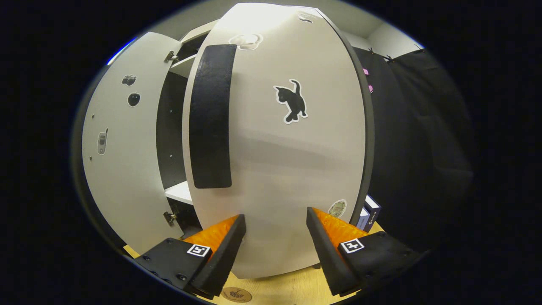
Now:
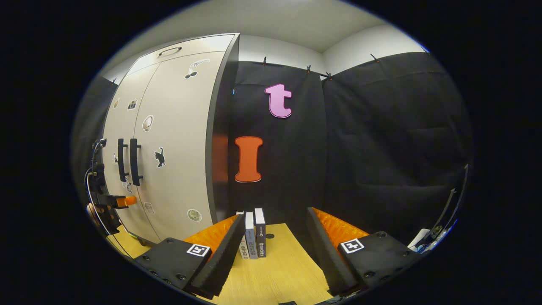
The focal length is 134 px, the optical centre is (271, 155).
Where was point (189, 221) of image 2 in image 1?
hidden
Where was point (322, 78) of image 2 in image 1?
[385, 60]
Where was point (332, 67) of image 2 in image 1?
[386, 50]
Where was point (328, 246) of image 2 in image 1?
on the gripper
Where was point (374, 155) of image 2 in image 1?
[446, 138]
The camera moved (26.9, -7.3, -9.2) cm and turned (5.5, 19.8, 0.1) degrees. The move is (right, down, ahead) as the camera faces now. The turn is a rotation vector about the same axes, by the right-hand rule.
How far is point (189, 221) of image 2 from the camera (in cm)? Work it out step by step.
Same point in image 1: hidden, so can't triangulate
Depth by eye ≈ 29.1 cm
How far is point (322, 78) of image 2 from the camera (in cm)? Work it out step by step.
Same point in image 1: (385, 60)
Lens distortion: too large to triangulate
Depth by eye ≈ 94.7 cm
